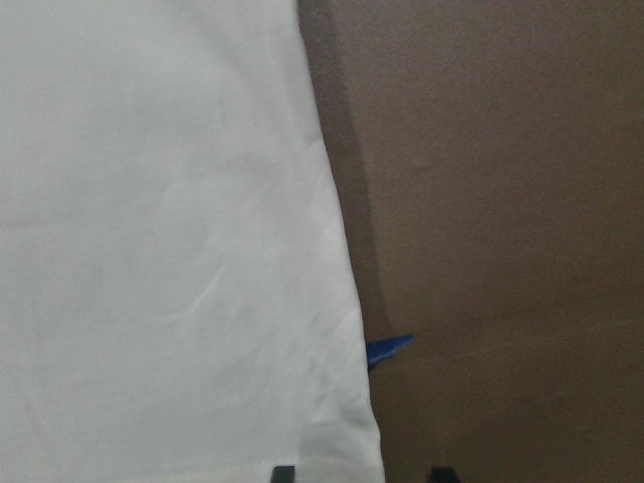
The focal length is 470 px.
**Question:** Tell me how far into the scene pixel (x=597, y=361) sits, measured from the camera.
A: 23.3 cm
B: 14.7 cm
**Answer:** B: 14.7 cm

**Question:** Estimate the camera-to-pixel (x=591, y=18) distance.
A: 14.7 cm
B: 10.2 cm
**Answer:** A: 14.7 cm

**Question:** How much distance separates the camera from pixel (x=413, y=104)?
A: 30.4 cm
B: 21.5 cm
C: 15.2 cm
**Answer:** C: 15.2 cm

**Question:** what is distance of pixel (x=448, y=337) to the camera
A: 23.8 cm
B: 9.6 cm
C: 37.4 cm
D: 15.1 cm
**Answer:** D: 15.1 cm

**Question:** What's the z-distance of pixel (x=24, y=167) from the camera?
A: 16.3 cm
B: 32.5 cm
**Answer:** A: 16.3 cm

